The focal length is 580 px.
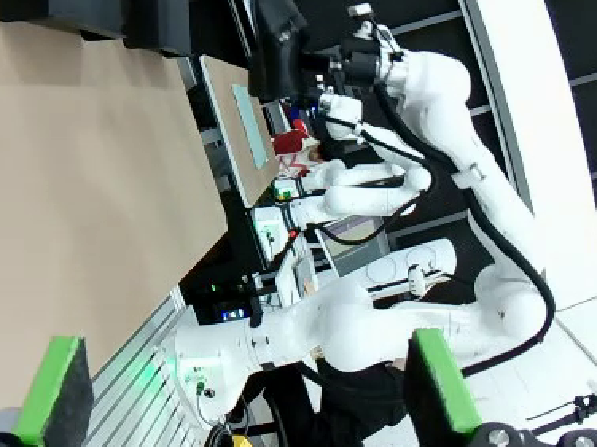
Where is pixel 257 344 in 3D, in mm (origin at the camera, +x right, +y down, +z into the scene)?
(-76, 230, 1078)

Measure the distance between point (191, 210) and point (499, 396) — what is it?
324.2 cm

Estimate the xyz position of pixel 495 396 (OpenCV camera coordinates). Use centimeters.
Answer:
(133.9, 117.5, 363.8)

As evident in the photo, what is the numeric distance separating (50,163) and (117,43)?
0.36 metres

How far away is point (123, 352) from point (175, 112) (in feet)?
1.56

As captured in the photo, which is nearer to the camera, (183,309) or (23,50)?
(23,50)

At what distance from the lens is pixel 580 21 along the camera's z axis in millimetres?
4087

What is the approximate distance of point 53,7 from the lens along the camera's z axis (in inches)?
20.65

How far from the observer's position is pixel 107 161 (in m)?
0.72

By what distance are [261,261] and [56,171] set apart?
1.60 meters

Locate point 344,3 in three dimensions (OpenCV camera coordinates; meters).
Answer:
(0.403, -1.810, 4.540)

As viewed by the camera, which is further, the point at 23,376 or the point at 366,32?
the point at 366,32

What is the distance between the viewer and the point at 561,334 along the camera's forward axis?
406.1 centimetres

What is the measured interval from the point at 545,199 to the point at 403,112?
3.88m

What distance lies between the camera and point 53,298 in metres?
0.52

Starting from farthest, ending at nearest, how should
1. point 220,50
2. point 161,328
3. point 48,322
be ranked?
point 220,50
point 161,328
point 48,322

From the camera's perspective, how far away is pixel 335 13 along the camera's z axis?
4.58 m

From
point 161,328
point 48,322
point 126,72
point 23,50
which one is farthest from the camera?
point 161,328

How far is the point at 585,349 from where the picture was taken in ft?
12.07

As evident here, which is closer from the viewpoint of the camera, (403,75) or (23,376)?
(23,376)

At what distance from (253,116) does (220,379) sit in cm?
185.9

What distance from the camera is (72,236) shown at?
58.6 centimetres

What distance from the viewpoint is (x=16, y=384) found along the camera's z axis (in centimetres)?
42.1
